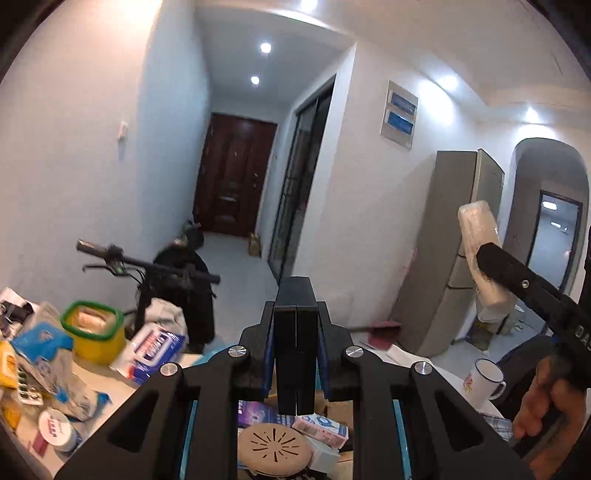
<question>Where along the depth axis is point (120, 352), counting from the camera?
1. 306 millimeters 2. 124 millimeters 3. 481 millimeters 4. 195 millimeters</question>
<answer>1</answer>
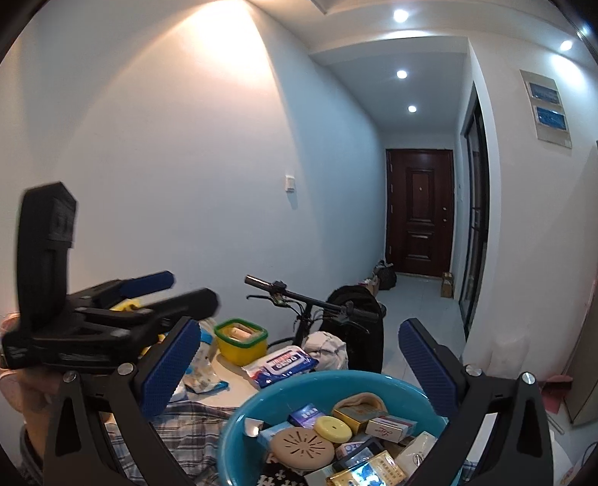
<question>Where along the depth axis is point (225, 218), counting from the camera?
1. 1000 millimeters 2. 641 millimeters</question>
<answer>1</answer>
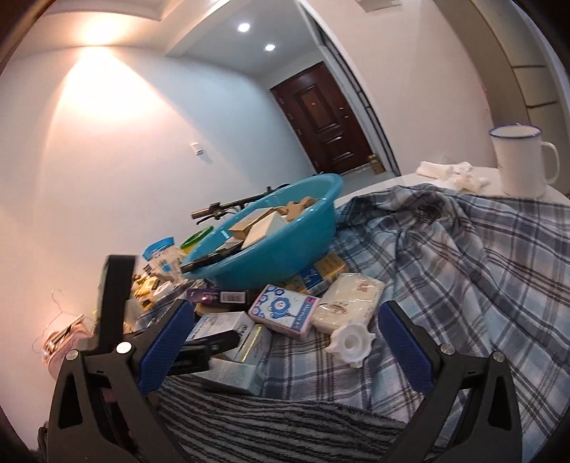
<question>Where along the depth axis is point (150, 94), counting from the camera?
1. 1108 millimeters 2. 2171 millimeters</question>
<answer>1</answer>
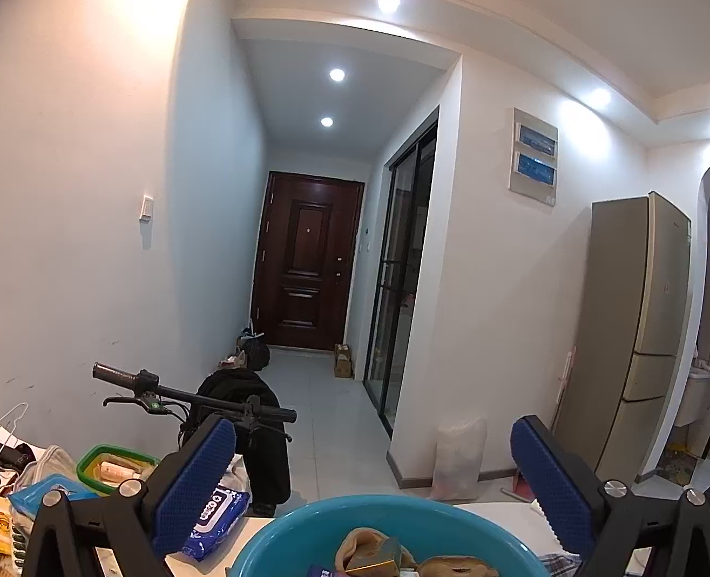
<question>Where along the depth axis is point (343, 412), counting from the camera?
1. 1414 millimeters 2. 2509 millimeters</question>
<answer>2</answer>
